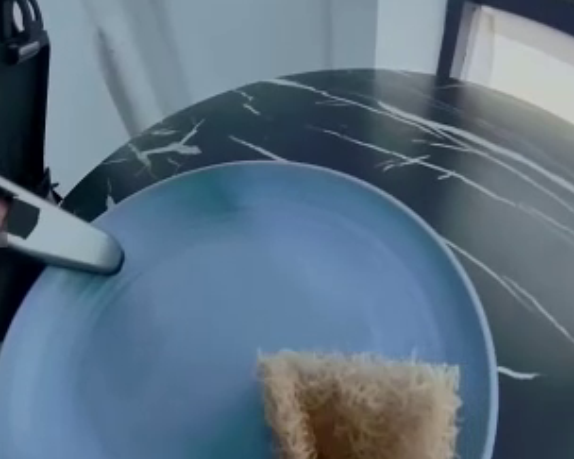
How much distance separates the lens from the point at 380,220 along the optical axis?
0.166m

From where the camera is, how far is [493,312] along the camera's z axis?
0.444 feet

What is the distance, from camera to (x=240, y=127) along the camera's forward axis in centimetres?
33.3

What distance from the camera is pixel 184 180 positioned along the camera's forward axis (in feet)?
0.642

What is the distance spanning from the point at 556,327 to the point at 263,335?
174 millimetres

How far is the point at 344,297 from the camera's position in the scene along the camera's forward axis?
0.146m

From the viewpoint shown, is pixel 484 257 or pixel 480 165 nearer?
pixel 484 257

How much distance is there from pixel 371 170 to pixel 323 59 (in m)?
0.418

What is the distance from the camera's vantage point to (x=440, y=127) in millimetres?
299

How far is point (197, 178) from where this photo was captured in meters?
0.196

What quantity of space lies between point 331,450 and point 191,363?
84mm

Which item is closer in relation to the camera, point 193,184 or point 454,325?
point 454,325

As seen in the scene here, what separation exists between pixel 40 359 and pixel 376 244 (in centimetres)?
21.0

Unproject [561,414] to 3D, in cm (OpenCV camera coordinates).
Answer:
(14.2, 8.2, 8.6)

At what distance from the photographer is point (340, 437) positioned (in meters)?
0.084

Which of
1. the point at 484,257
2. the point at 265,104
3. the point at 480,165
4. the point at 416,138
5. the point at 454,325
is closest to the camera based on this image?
the point at 454,325

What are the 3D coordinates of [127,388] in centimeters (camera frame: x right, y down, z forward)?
(-8.8, 7.9, 12.5)

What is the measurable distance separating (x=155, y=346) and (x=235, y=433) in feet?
0.222

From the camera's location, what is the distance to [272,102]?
1.244ft

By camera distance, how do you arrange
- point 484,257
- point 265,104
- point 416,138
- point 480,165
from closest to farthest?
point 484,257 < point 480,165 < point 416,138 < point 265,104

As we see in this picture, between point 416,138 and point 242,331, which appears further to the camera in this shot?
point 416,138

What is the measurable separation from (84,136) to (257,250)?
0.935 m

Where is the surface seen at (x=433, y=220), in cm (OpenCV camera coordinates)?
(10.3, -1.1, 19.2)
